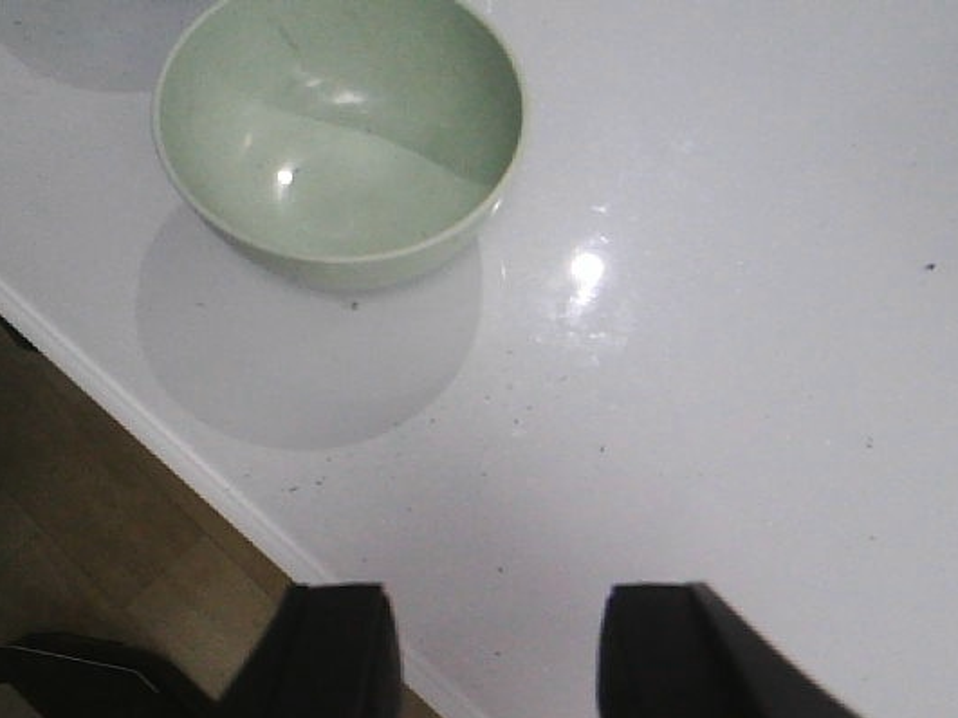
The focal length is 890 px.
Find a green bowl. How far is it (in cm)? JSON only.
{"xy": [341, 134], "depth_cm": 37.4}
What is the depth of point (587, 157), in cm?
39.6
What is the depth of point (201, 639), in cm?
103.0
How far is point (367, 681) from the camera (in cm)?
9.1
